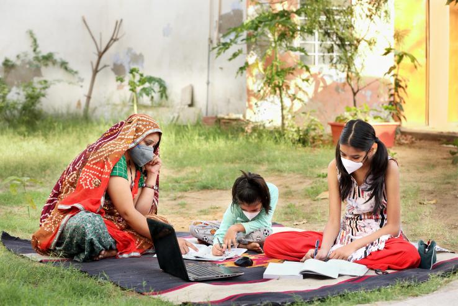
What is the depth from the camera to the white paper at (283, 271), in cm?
380.9
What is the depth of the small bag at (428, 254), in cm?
392.4
